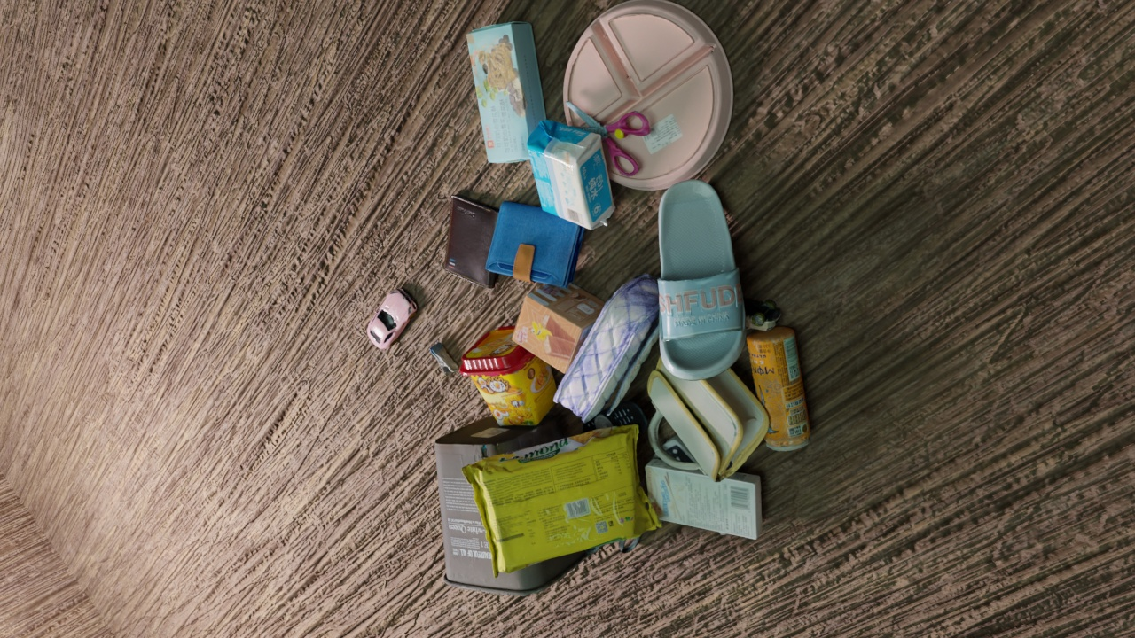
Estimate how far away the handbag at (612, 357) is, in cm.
106.4
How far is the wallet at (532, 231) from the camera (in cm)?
112.7
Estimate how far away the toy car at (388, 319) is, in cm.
134.5
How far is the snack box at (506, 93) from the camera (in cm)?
107.8
